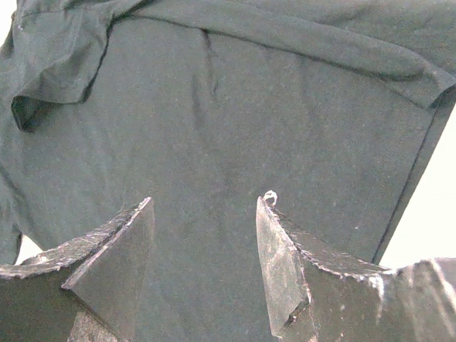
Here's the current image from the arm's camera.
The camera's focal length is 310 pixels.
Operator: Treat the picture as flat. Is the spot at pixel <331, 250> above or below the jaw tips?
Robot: Below.
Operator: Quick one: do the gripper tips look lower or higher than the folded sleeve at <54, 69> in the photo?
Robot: Lower.
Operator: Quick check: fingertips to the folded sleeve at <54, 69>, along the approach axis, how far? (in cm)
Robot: 33.1 centimetres.
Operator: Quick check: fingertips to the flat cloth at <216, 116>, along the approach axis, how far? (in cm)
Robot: 17.4 centimetres.
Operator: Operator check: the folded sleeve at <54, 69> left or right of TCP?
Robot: Left.
